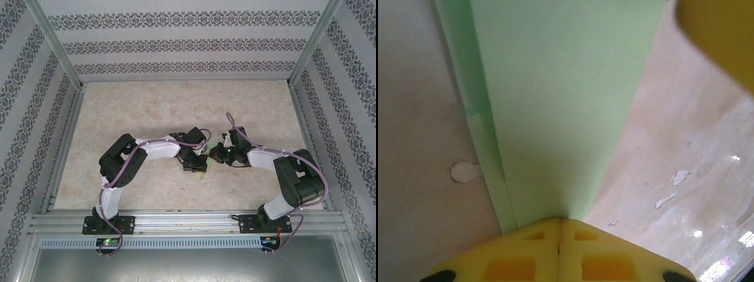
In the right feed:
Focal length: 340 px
**Question:** How far from the tips of my gripper is the strip at column 560, row 60? Give it in cm.
**Answer:** 5.3 cm.

